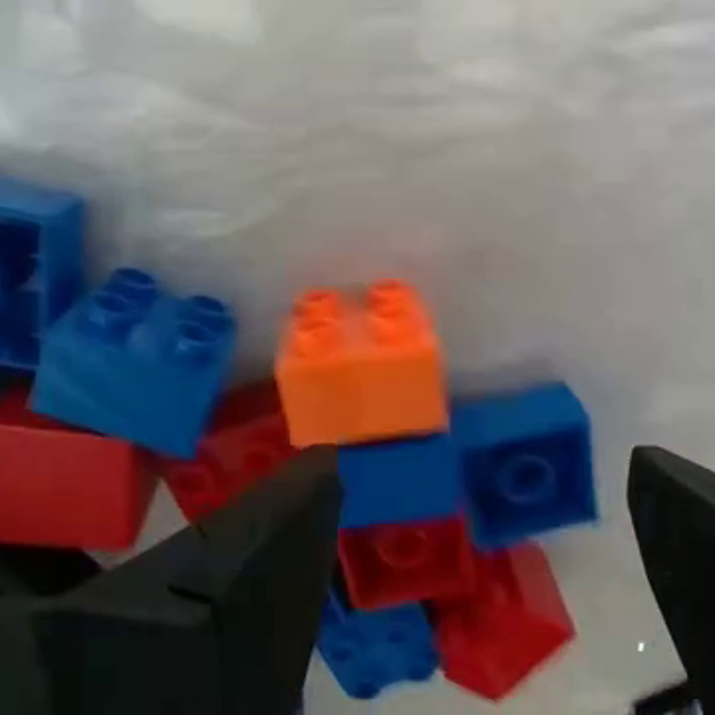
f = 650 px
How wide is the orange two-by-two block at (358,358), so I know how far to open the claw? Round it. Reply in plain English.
To fit around the orange two-by-two block at (358,358), the fingers should spread 3 centimeters.

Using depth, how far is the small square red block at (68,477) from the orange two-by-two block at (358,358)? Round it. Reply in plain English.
The orange two-by-two block at (358,358) lies at a distance from the small square red block at (68,477) of about 6 centimeters.

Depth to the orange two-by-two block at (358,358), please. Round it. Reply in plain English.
The orange two-by-two block at (358,358) is at a depth of 12 centimeters.

